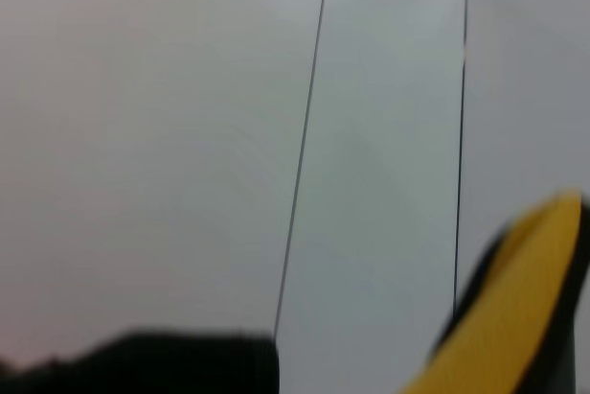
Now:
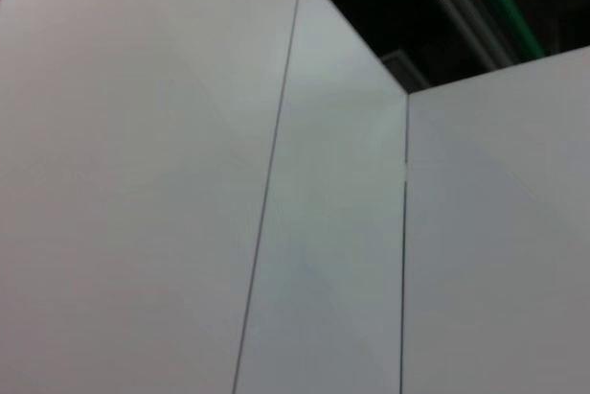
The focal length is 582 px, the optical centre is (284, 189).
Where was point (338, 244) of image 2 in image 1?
[393, 104]
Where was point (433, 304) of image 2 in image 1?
[492, 168]
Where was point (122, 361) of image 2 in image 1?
[170, 206]
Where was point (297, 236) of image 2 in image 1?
[349, 92]
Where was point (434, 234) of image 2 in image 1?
[497, 96]
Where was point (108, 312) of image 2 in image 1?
[153, 156]
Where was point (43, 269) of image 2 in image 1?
[82, 107]
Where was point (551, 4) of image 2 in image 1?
out of view
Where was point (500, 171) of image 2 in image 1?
[576, 23]
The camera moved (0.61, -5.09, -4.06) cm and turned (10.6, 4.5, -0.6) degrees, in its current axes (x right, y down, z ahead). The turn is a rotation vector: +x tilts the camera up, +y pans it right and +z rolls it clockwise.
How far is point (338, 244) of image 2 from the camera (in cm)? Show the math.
Same point in image 1: (393, 104)
Lens distortion: small
With the camera's turn undone = (393, 104) rotated by (-10.6, -4.5, 0.6) degrees = (346, 214)
Shift in y = 214 - 244 = -30 px
Pixels from centre = 214 - 189 = 25 px
Depth = (focal length * move down - pixels from centre * move ahead) / shift = (582 * (-5.09) - 25 * (-4.06)) / (-30) = (-2962.38 - (-101.5)) / (-30) = -2860.88 / (-30) = 95.4 cm
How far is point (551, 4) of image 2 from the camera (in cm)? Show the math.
Same point in image 1: out of view, so can't triangulate
Depth by eye ~ 314.7 cm
